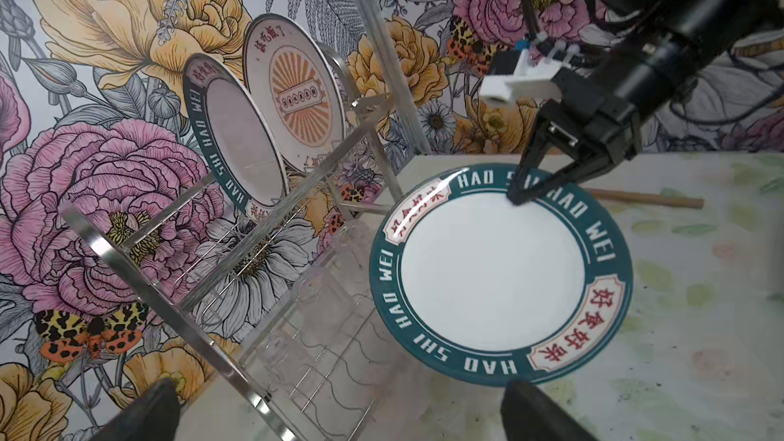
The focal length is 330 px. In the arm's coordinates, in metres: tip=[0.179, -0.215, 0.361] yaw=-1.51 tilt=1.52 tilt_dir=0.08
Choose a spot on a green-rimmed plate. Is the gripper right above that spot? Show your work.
Green-rimmed plate: pixel (501, 286)
Spot straight below the gripper: below the picture
Offset right in the picture ≈ 0.072 m
Offset up in the picture ≈ 0.162 m
Picture right, in the arm's axes = (cos(yaw), sin(yaw)) = (cos(-1.51), sin(-1.51)) = (0.061, -0.998)
Picture up, in the arm's axes = (-sin(yaw), cos(yaw)) = (0.998, 0.061)
Move = offset right · picture right + offset up · picture up = 0.072 · (0.061, -0.998) + 0.162 · (0.998, 0.061) = (0.166, -0.062) m
Target = tip + move = (0.179, -0.215) + (0.166, -0.062) = (0.345, -0.277) m
Distance to move = √(0.166² + (-0.062)²) = 0.177 m
Lined up (within 0.02 m)? 0.177 ≥ 0.02, so no
